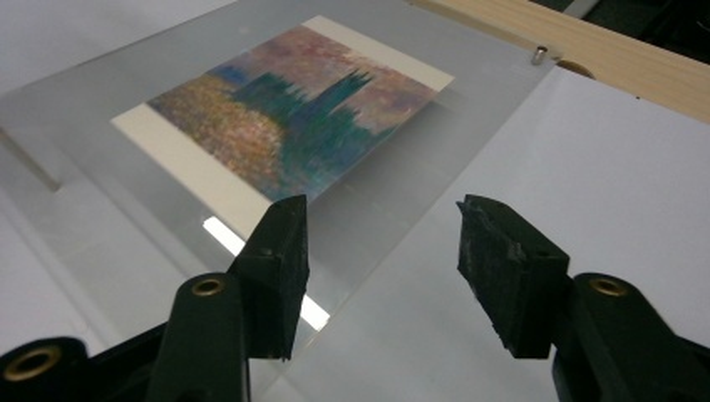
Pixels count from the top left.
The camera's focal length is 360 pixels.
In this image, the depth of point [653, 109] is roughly 25.5 cm.
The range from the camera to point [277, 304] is 7.1 cm.
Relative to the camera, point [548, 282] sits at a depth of 7.2 cm.
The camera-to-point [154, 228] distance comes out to 24.0 cm.
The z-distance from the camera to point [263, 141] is 20.6 cm.
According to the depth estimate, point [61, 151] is 28.0 cm from the camera.
